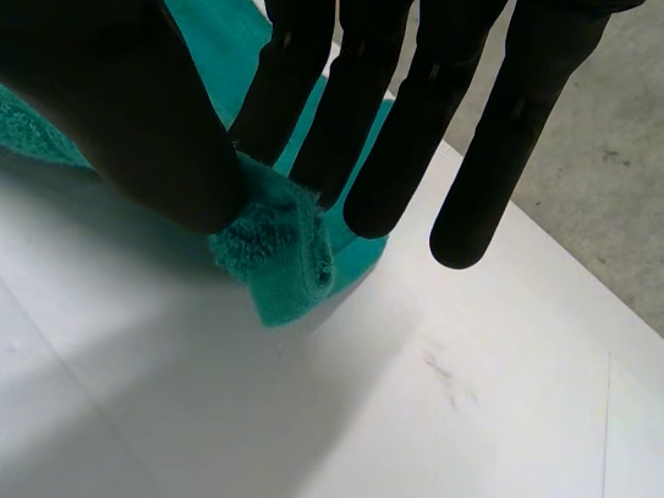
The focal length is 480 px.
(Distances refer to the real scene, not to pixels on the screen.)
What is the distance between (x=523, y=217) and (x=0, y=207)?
1.728 feet

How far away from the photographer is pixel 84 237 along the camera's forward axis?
185 millimetres

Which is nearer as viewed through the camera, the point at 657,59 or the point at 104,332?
the point at 104,332

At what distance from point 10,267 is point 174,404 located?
0.074m

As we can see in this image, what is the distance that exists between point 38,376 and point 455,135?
55.0cm

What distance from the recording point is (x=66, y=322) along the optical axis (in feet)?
0.527

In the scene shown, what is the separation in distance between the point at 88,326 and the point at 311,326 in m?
0.100

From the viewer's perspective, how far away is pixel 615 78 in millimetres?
512

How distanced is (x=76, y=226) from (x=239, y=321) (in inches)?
2.97

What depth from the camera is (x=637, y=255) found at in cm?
55.6

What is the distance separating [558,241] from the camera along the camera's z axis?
0.586 metres

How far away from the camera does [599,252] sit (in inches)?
22.56

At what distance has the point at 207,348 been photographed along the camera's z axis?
0.187 metres

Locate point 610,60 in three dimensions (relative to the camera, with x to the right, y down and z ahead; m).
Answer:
(0.287, -0.195, 0.508)

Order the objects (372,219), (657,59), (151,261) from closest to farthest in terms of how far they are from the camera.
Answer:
(372,219) → (151,261) → (657,59)

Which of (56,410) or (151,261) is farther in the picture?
(151,261)

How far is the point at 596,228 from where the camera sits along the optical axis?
1.857 ft

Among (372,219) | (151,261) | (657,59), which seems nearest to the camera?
(372,219)

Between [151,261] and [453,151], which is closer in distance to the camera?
[151,261]

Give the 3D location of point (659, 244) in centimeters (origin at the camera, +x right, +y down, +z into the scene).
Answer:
(35.9, -0.5, 54.2)

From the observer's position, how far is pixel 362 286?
0.276 meters

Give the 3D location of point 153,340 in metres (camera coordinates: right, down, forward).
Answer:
(-0.066, 0.034, 0.175)
